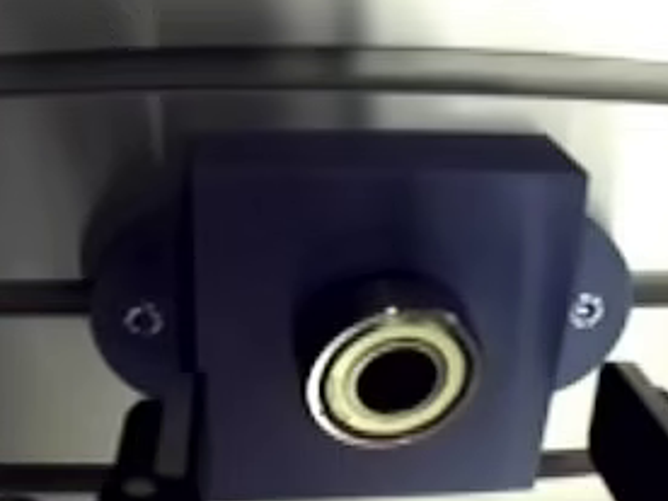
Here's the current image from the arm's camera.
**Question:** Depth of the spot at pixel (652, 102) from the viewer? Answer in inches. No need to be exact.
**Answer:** 8 inches

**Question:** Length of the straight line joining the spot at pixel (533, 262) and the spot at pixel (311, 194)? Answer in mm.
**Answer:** 45 millimeters

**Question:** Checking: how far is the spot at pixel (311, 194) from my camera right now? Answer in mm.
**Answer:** 167 millimeters

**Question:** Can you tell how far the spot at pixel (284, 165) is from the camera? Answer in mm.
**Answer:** 168 millimeters

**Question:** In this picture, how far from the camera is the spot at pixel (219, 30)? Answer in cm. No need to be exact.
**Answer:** 18 centimeters

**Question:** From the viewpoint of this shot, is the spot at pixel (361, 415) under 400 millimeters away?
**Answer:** yes

